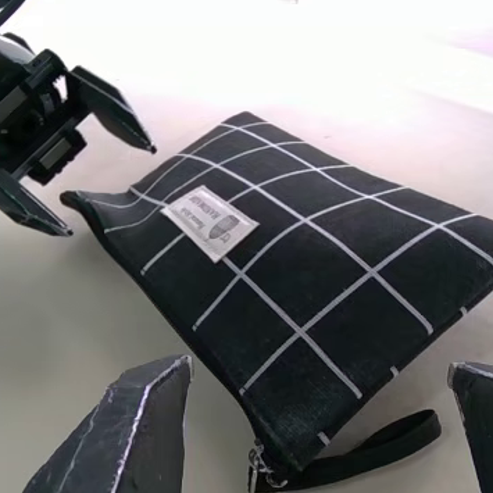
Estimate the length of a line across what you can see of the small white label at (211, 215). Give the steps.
True size ≈ 2.4 cm
Edges: (191, 238), (225, 201)
Size in the image = √((225 − 191)² + (238 − 201)²) = 50 px
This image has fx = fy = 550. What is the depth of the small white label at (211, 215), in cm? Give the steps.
Depth = focal length × true size / size in the image = 550 × 2.4 / 50 = 26.4 cm
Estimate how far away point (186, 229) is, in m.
0.25
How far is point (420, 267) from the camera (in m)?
0.20
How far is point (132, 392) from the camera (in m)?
0.08
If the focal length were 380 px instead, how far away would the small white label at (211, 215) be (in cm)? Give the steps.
Depth = focal length × true size / size in the image = 380 × 2.4 / 50 = 18.2 cm
